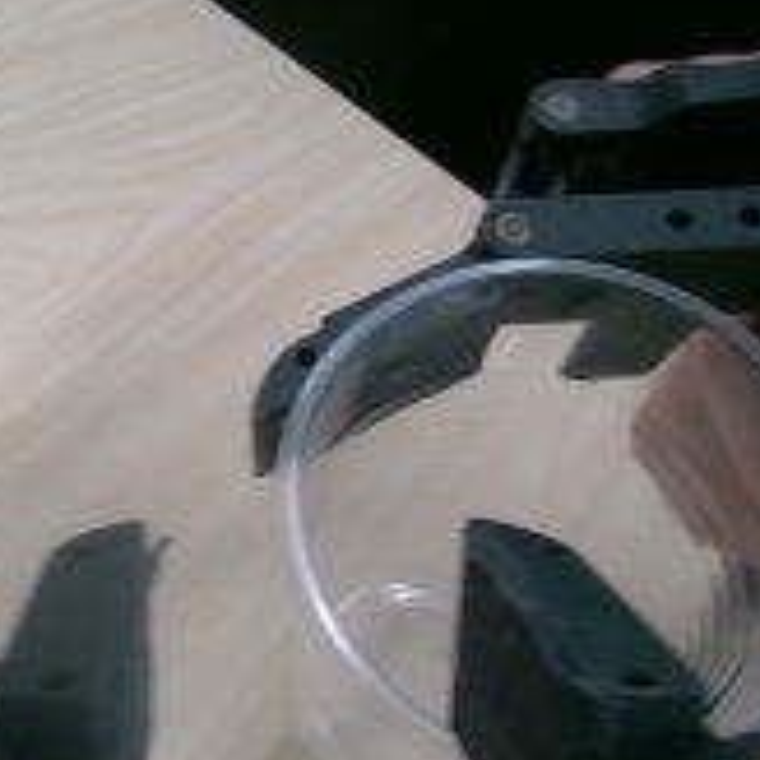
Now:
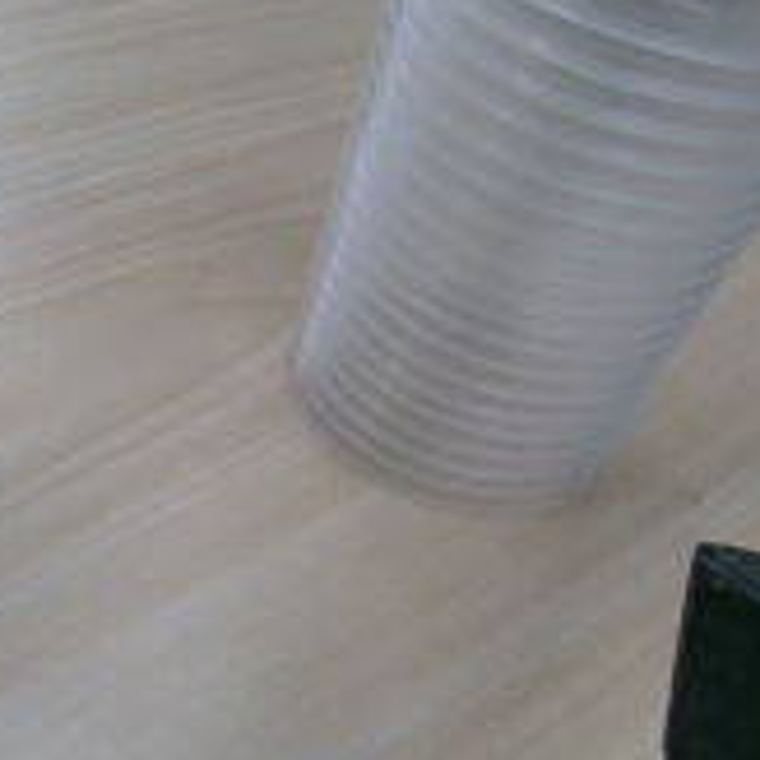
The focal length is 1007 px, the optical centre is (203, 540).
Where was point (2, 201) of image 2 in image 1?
out of view
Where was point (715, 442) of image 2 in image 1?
out of view
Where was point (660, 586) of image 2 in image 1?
out of view
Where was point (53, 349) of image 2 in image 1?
out of view
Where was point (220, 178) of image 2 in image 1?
out of view
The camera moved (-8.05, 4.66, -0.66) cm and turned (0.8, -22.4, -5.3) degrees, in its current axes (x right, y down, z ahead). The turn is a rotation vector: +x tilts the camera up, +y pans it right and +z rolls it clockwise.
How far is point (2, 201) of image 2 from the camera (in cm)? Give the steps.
Match in image 1: out of view, so can't triangulate
Depth by eye ≈ 23.3 cm
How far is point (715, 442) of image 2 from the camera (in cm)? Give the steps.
Match in image 1: out of view, so can't triangulate
Depth by eye ≈ 22.3 cm
